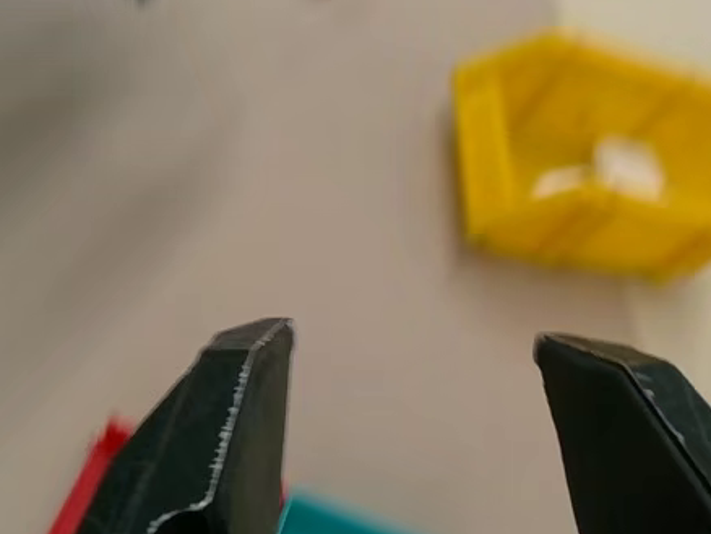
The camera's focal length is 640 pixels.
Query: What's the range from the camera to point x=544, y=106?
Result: 42.1 centimetres.
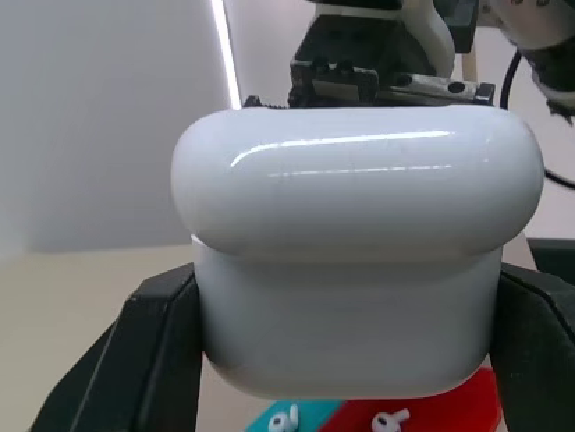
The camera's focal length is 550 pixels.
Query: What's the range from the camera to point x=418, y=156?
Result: 7.3 centimetres.
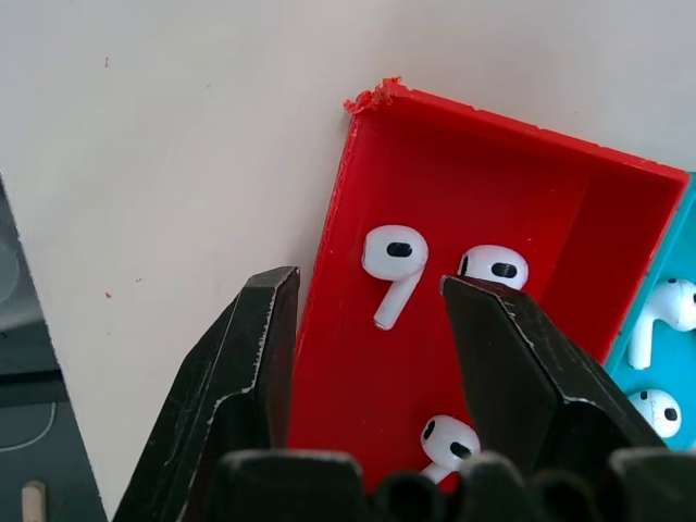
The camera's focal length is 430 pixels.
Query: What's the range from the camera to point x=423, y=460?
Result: 14.5 centimetres.
